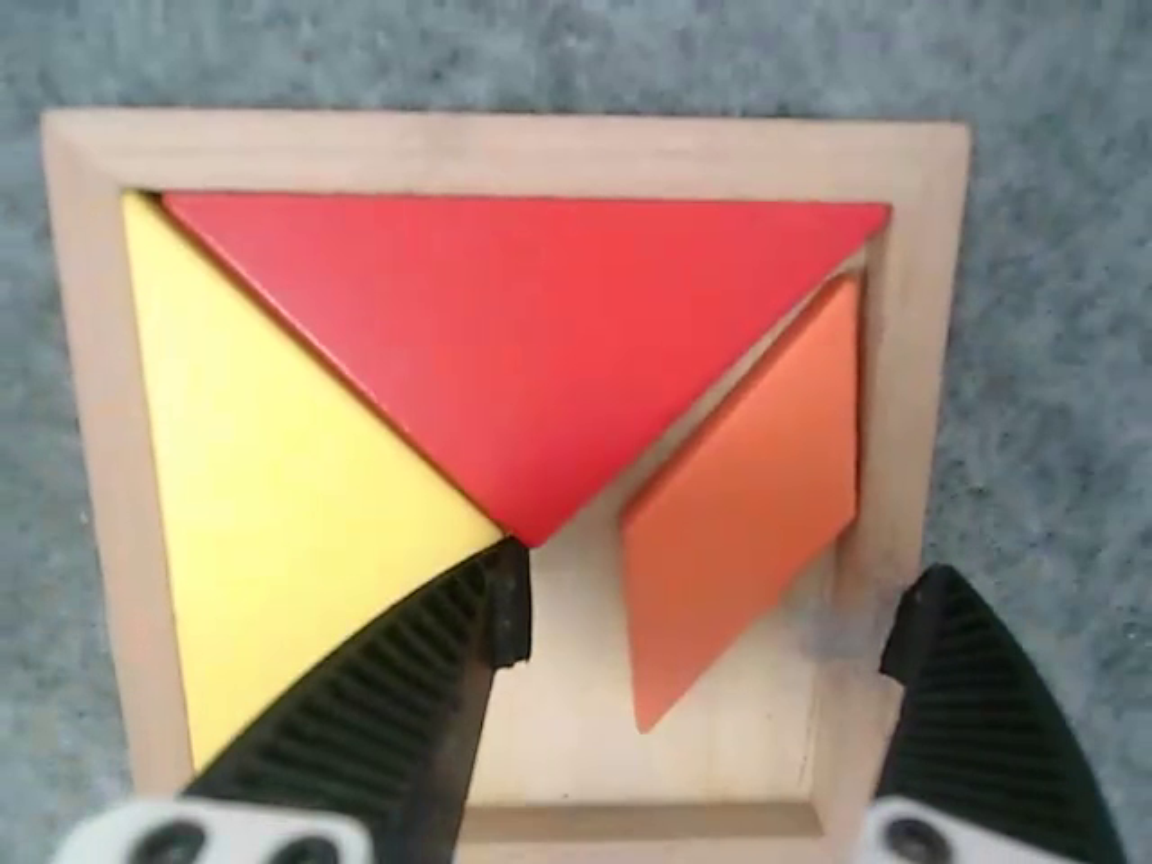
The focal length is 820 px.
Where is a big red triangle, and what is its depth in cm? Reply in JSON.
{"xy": [524, 344], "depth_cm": 12.2}
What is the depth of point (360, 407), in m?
0.12
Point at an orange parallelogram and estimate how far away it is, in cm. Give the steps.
Position in the image: (747, 506)
Opposite edges: (684, 445), (810, 560)
Apparent span = √((810 − 684)² + (560 − 445)²) = 171 px
Real span ≈ 2.7 cm
Depth = focal length × real span / apparent span = 820 × 2.7 / 171 = 12.9 cm
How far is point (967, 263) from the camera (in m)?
0.12
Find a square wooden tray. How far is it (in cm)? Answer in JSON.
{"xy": [909, 324], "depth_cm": 12.2}
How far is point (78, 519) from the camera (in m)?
0.13
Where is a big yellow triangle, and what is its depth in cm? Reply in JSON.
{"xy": [272, 522], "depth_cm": 12.9}
